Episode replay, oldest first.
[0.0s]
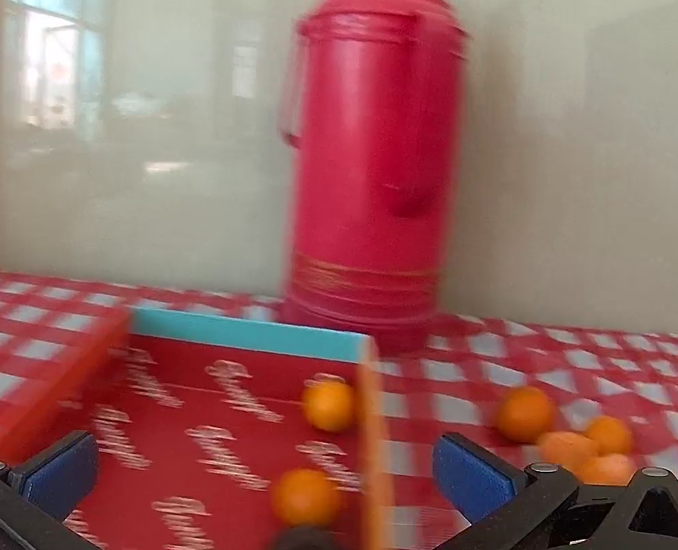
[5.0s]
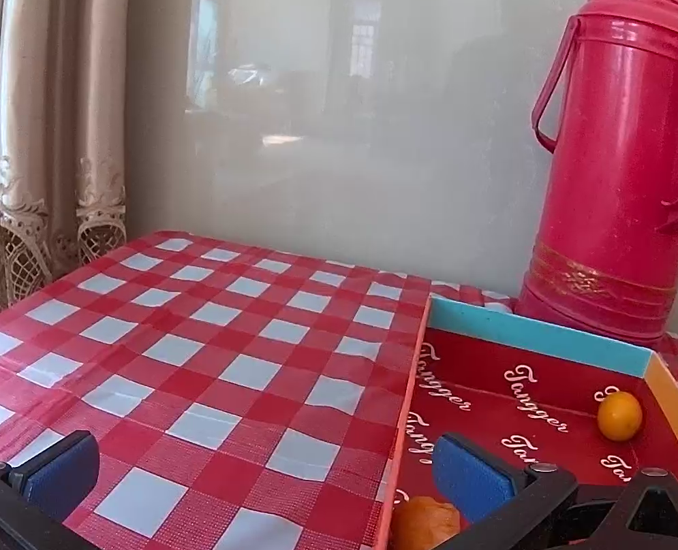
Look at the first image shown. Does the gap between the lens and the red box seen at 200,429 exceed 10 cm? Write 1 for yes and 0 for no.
1

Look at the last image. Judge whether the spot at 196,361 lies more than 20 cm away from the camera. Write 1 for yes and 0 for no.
1

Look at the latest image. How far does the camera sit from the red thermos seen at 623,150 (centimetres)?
Maybe 34.4 cm.

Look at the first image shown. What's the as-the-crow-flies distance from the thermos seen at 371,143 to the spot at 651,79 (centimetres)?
Roughly 40.7 cm.

